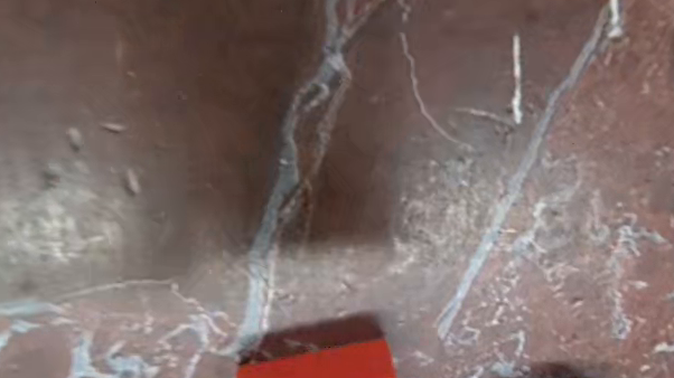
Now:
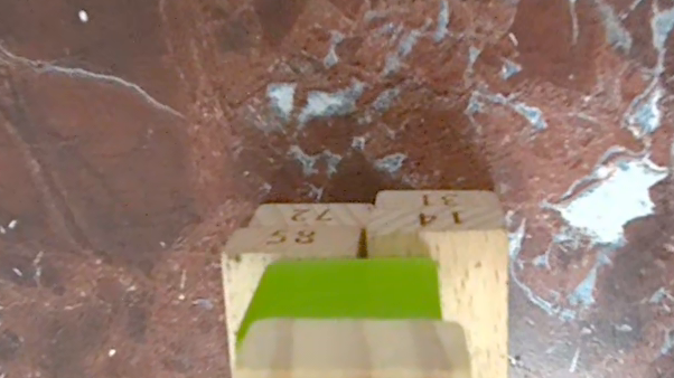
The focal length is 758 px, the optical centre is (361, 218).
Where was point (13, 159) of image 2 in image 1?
out of view
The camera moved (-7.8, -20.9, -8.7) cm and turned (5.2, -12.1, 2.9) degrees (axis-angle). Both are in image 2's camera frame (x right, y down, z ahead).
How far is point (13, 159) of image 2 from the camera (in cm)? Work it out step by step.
In image 1: out of view, so can't triangulate
Estimated depth ~ 16.2 cm
